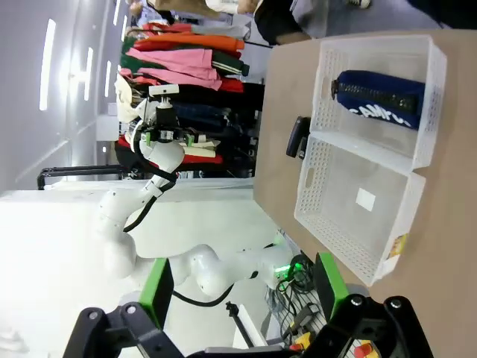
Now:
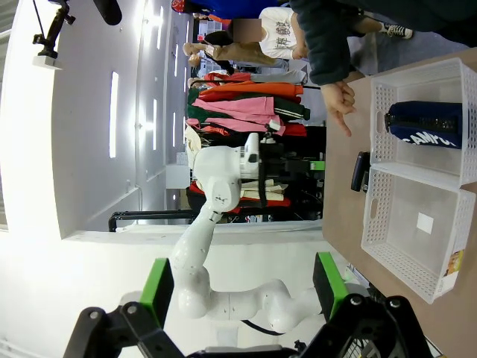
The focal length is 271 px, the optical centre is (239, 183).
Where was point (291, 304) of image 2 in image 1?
[220, 267]
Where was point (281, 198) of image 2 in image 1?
[213, 155]
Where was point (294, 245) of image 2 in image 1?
[223, 203]
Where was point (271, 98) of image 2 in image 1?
[210, 51]
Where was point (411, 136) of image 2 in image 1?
[360, 108]
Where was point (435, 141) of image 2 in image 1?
[387, 117]
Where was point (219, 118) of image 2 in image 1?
[153, 68]
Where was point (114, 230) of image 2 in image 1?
[42, 188]
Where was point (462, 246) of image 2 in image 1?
[406, 230]
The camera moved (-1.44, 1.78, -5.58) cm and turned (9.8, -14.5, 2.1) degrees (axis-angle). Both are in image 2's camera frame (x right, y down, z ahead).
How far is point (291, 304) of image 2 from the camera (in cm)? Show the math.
In image 1: (220, 267)
Lens distortion: too large to triangulate
Depth: about 89.6 cm
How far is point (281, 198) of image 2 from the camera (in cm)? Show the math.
In image 1: (213, 155)
Lens distortion: small
Corrected for the turn = (213, 155) rotated by (-9.8, 14.5, -2.1) degrees = (282, 201)
Parallax in y = 201 - 198 = 3 px, too small to triangulate
Depth: about 209.6 cm
